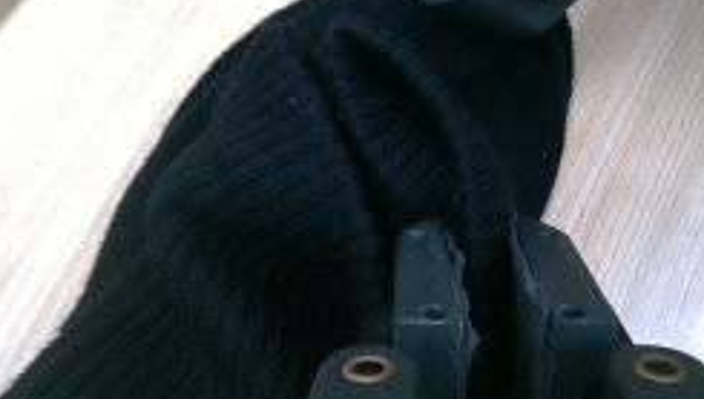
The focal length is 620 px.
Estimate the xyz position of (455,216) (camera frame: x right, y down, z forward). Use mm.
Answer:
(16, 3, 96)

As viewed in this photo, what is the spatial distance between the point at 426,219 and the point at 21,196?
0.304 feet

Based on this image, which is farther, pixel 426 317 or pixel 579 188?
pixel 579 188

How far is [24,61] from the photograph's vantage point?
14.9 cm

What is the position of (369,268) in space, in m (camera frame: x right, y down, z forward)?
(0.003, 0.010, 0.090)

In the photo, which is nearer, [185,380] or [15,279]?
[185,380]

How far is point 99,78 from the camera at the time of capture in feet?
0.488

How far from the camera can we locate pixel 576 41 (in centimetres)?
15.4

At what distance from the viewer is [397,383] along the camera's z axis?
0.221ft

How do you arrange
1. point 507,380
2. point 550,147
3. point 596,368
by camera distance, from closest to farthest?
point 596,368 → point 507,380 → point 550,147

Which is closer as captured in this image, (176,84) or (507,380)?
(507,380)

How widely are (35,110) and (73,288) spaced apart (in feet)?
0.137

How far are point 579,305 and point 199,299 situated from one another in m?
0.051

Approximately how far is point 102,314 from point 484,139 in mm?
61

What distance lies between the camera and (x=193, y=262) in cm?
9.0

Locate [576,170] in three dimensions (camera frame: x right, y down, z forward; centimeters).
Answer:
(5.3, -0.7, 14.3)

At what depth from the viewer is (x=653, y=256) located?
5.38 inches

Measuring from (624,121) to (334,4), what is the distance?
0.084 m

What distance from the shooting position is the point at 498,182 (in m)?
0.096

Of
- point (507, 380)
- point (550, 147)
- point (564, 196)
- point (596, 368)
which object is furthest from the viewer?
point (564, 196)

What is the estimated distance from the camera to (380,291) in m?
0.091

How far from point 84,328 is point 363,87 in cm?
5.3

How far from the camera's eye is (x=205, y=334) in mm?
88
